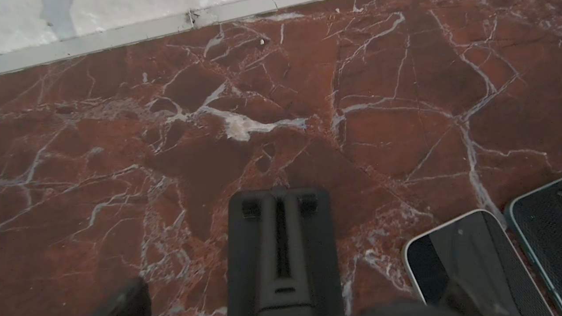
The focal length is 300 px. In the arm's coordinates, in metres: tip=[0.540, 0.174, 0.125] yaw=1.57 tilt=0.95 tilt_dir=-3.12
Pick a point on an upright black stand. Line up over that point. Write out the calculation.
Upright black stand: at (279, 249)
Going straight down, the gripper lands at: (292, 291)
Offset right in the image ≈ -0.007 m
Offset up in the image ≈ 0.018 m
Image right, in the arm's axes = (cos(yaw), sin(yaw)) = (cos(1.57), sin(1.57)) = (0.001, 1.000)
Image up, in the arm's axes = (-sin(yaw), cos(yaw)) = (-1.000, 0.001)
Move = offset right × image right + offset up × image up = -0.007 × (0.001, 1.000) + 0.018 × (-1.000, 0.001) = (-0.018, -0.007) m
Target = tip + move = (0.540, 0.174) + (-0.018, -0.007) = (0.522, 0.167) m
Distance to move = √((-0.018)² + (-0.007)²) = 0.019 m
Lined up before the move (within 0.02 m)? 0.019 < 0.02, so yes
